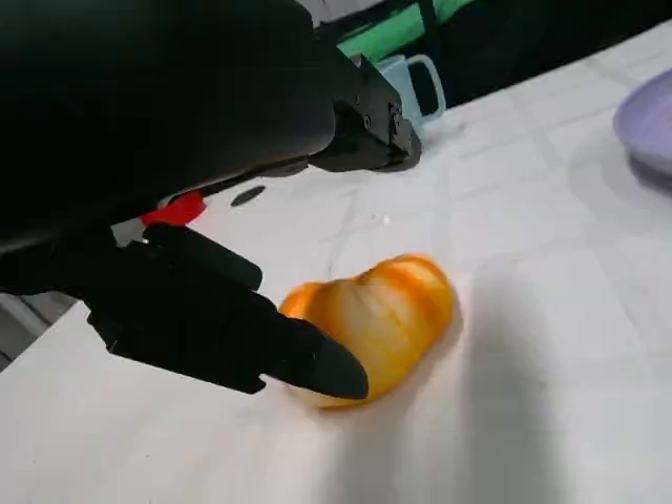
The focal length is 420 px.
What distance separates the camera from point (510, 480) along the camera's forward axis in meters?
0.14

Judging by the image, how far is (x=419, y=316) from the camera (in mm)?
192

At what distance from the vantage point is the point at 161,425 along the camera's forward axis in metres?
0.25

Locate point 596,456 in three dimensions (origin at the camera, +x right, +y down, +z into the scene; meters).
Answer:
(0.087, 0.069, 0.139)

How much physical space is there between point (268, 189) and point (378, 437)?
1.497 ft

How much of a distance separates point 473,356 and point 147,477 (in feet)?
0.60

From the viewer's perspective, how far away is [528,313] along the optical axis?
0.20 metres

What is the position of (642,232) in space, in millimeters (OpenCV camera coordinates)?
(156, -11, 213)

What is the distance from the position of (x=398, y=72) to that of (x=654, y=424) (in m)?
0.35

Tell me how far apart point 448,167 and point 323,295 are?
0.24 metres

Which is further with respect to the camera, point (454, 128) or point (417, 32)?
point (417, 32)

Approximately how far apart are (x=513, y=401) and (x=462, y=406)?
21 millimetres

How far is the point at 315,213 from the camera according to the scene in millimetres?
429

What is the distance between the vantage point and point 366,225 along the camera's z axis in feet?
1.16

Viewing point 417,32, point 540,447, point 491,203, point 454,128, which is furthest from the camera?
point 417,32

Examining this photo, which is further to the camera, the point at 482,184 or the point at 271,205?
the point at 271,205

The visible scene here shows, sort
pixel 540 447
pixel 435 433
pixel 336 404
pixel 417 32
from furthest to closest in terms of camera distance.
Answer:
pixel 417 32
pixel 336 404
pixel 435 433
pixel 540 447

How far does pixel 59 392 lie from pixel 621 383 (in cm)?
40.2

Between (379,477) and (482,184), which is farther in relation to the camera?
(482,184)

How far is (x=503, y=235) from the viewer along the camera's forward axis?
0.26 meters

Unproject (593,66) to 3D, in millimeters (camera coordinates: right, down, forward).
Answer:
(264, -197, 429)

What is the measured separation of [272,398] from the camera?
9.04 inches

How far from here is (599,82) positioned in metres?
0.39
